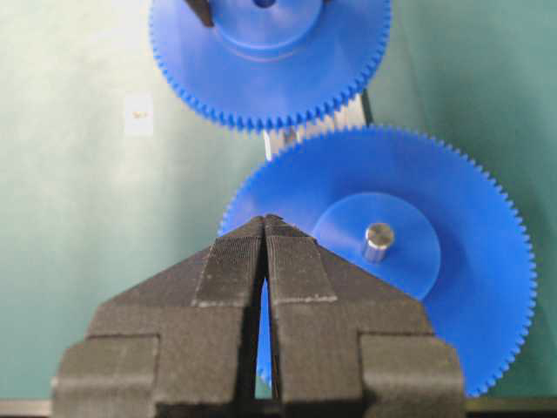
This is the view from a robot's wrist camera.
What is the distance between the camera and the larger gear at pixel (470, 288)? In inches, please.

10.4 inches

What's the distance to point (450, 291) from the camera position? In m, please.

0.264 meters

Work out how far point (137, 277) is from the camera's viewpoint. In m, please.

0.329 meters

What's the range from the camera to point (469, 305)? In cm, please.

26.1 centimeters

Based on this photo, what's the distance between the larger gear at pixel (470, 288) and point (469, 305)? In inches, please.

0.3 inches

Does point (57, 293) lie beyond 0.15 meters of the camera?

yes

